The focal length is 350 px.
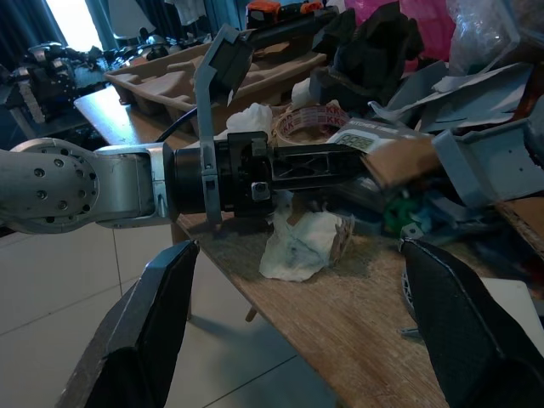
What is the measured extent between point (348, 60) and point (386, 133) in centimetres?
11.0

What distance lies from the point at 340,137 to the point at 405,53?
12.5cm

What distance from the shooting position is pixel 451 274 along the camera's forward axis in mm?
81

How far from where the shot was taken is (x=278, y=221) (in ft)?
0.853

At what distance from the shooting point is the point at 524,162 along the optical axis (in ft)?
0.659

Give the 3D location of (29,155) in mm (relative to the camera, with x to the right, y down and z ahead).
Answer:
(-141, -26, 199)

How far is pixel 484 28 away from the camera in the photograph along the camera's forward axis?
0.267 m

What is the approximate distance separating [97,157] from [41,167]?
3.5 centimetres

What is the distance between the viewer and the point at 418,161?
226 mm

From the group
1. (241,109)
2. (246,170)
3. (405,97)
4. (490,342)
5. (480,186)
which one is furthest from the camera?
(241,109)

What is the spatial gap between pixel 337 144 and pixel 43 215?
0.193 m

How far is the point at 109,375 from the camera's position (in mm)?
63

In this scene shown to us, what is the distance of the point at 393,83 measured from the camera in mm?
320

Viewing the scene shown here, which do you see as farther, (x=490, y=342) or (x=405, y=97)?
(x=405, y=97)

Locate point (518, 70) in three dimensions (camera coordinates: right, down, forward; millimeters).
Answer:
(169, -90, 237)

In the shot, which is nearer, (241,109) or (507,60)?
(507,60)

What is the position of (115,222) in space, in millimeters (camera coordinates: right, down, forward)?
(-112, 16, 245)

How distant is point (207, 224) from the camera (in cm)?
29.3

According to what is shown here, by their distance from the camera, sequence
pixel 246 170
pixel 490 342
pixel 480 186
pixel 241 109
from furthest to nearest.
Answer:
pixel 241 109
pixel 246 170
pixel 480 186
pixel 490 342

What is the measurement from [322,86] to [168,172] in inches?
6.58

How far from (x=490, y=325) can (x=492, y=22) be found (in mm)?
273

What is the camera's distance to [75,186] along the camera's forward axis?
8.46 inches
